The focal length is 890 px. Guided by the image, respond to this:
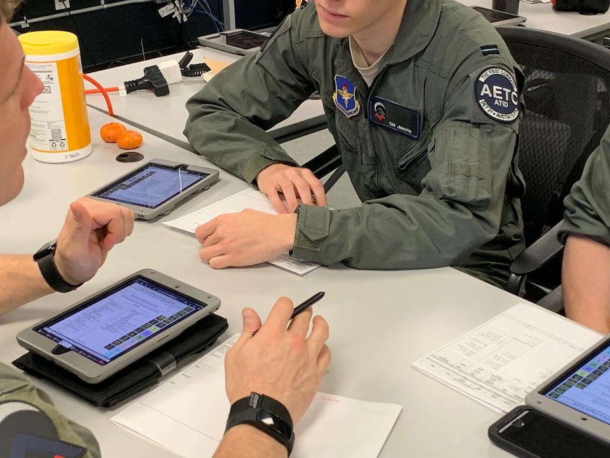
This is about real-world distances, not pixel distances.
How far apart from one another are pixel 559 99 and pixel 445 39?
1.00ft

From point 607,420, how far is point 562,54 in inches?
40.8

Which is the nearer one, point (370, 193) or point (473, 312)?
point (473, 312)

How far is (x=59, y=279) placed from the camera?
1348mm

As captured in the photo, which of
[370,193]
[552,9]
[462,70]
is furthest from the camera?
[552,9]

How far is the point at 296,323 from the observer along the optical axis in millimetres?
1199

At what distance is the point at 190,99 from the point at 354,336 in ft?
3.10

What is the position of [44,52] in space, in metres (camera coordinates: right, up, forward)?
(-0.51, 0.35, 1.80)

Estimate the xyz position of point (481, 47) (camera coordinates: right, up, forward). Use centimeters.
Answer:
(34, 35, 173)

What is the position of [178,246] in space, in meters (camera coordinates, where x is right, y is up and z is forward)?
(-0.22, -0.03, 1.57)

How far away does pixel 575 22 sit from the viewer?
2.95 m

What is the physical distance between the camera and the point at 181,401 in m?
1.15

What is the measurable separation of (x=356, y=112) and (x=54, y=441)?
1.29 meters

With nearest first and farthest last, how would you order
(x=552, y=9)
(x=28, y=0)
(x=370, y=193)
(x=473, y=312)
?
(x=473, y=312), (x=370, y=193), (x=552, y=9), (x=28, y=0)

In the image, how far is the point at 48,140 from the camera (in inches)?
75.3

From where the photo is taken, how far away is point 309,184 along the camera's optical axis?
170 cm

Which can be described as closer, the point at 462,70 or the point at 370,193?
the point at 462,70

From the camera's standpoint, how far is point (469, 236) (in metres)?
1.53

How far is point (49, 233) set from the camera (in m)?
1.62

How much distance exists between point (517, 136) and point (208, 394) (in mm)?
878

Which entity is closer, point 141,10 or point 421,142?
point 421,142

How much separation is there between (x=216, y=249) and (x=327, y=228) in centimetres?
19

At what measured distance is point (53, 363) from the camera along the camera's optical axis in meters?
1.20
